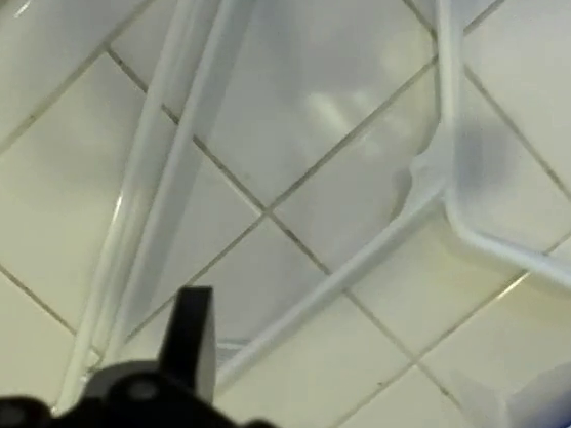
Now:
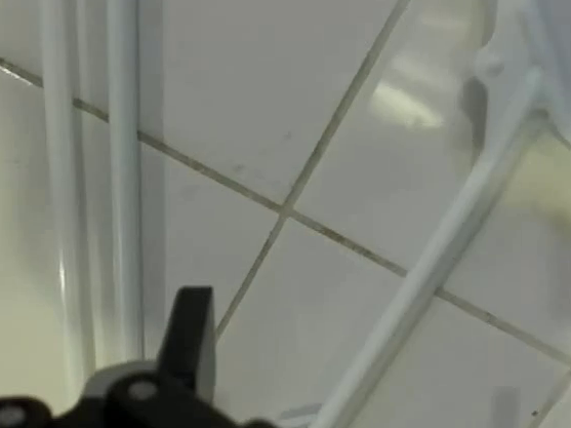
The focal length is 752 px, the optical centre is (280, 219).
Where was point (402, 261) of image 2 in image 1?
[330, 265]
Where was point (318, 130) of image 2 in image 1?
[304, 169]
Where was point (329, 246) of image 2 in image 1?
[287, 243]
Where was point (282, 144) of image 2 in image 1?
[279, 171]
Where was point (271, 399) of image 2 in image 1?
[216, 329]
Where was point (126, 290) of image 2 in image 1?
[148, 231]
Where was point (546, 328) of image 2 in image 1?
[402, 334]
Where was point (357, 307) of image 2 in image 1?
[291, 286]
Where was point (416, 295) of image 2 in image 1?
[332, 289]
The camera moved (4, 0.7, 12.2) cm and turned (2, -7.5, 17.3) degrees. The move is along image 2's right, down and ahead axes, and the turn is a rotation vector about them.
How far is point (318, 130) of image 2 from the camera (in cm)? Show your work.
In image 1: (304, 169)
Lens distortion: small
Corrected for the turn = (304, 169) rotated by (-2, 7.5, -17.3) degrees = (390, 175)
Parallax in x = 390 − 318 = 72 px
Pixels from centre = 390 − 280 = 110 px
Depth = (focal length × move right − pixels from centre × move ahead) / parallax = (752 × 4 − 110 × 12.2) / 72 = (3008 − 1342) / 72 = 1666 / 72 = 23.1 cm
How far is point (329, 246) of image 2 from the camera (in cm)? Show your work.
In image 1: (287, 243)
Lens distortion: small
Corrected for the turn = (287, 243) rotated by (-2, 7.5, -17.3) degrees = (396, 251)
Parallax in x = 396 − 329 = 67 px
Pixels from centre = 396 − 280 = 116 px
Depth = (focal length × move right − pixels from centre × move ahead) / parallax = (752 × 4 − 116 × 12.2) / 67 = (3008 − 1415.2) / 67 = 1592.8 / 67 = 23.8 cm
